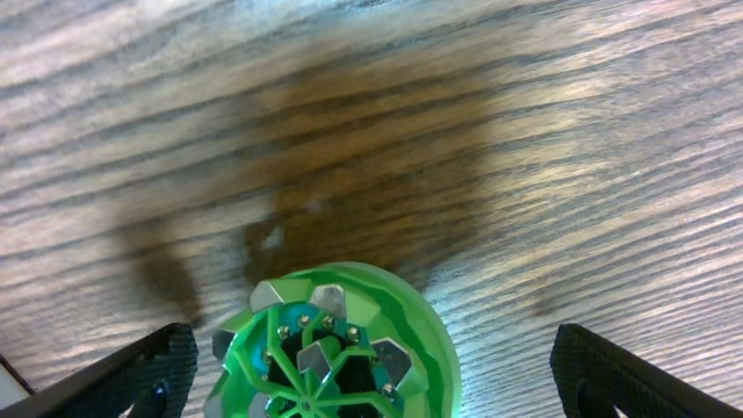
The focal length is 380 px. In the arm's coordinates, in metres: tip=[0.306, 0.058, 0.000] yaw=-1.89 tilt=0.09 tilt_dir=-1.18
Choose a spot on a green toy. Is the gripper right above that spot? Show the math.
Green toy: at (332, 336)
Spot straight below the gripper: (365, 319)
Error right in the picture ≈ -0.008 m
Error up in the picture ≈ 0.016 m, ignoring height (the point only appears below the landing spot because of the viewpoint)
Picture right, in the arm's axes = (cos(yaw), sin(yaw)) = (cos(-1.89), sin(-1.89)) = (-0.314, -0.949)
Picture up, in the arm's axes = (-sin(yaw), cos(yaw)) = (0.949, -0.314)
Move = error right · picture right + error up · picture up = -0.008 · (-0.314, -0.949) + 0.016 · (0.949, -0.314) = (0.018, 0.003) m
Goal = tip + move = (0.306, 0.058) + (0.018, 0.003) = (0.324, 0.061) m
Distance to move = √(0.018² + 0.003²) = 0.018 m
Lined up (within 0.02 m)? 0.018 < 0.02, so yes
